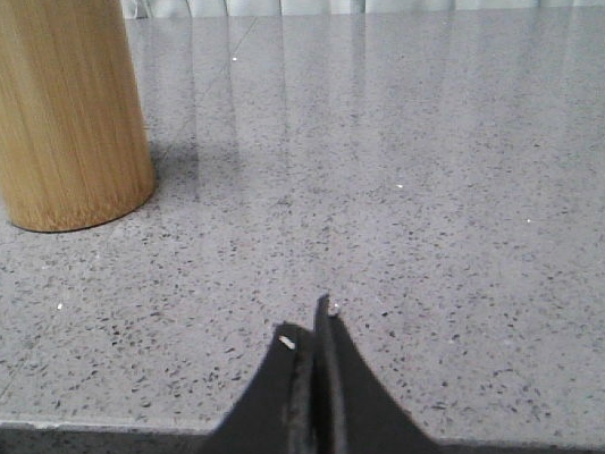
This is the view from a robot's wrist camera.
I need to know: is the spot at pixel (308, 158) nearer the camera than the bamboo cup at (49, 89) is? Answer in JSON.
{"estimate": false}

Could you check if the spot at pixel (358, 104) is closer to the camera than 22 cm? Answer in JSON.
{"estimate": false}

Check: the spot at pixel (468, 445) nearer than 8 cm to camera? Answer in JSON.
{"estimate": false}

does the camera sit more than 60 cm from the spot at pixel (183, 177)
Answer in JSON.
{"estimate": false}

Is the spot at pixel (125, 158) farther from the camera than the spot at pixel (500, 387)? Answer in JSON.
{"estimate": true}

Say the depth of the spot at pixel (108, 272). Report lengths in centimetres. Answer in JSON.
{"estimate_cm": 25.5}

